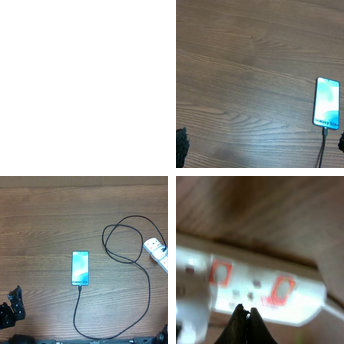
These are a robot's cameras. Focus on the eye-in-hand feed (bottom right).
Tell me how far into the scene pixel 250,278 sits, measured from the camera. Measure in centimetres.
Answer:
12.3 cm.
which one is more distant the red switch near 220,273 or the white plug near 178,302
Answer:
The red switch.
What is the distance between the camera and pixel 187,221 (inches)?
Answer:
4.4 in.
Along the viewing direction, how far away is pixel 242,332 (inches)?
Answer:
2.5 in.
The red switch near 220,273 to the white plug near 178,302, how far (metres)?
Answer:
0.037 m.
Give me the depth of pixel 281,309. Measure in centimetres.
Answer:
14.8 cm.
